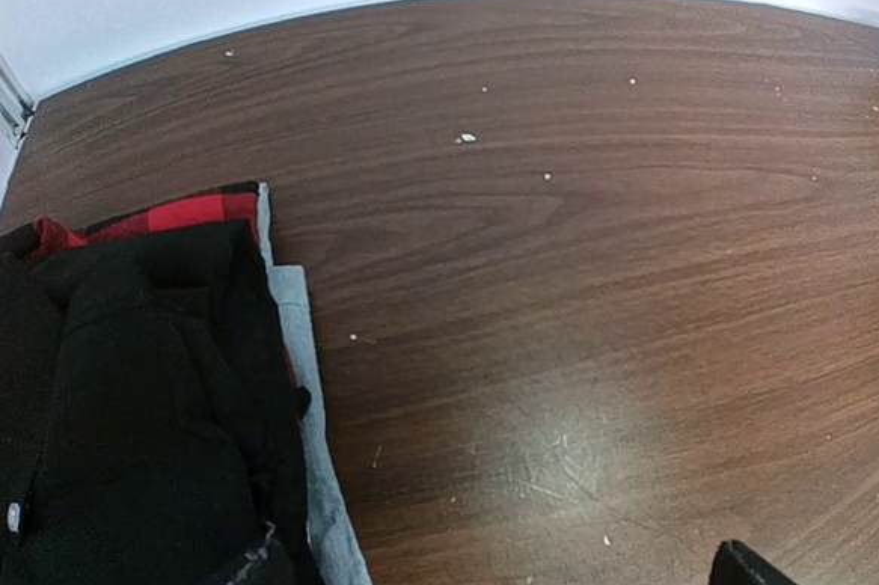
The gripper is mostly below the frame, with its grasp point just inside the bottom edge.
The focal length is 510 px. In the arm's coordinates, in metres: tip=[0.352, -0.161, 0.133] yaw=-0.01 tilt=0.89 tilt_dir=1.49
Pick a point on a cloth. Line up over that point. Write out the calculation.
Cloth: at (153, 456)
Where the gripper would land: (476, 562)
Gap right in the picture ≈ -0.109 m
Gap up in the picture ≈ 0.024 m
Picture right, in the arm's axes = (cos(yaw), sin(yaw)) = (cos(-0.01), sin(-0.01)) = (1.000, -0.010)
Picture up, in the arm's axes = (-sin(yaw), cos(yaw)) = (0.010, 1.000)
Move = gap right × picture right + gap up × picture up = -0.109 × (1.000, -0.010) + 0.024 × (0.010, 1.000) = (-0.109, 0.025) m
New position = tip + move = (0.352, -0.161) + (-0.109, 0.025) = (0.243, -0.136) m
Distance to move = √((-0.109)² + 0.025²) = 0.112 m
Lined up before the move (within 0.02 m)? 0.112 ≥ 0.02, so no
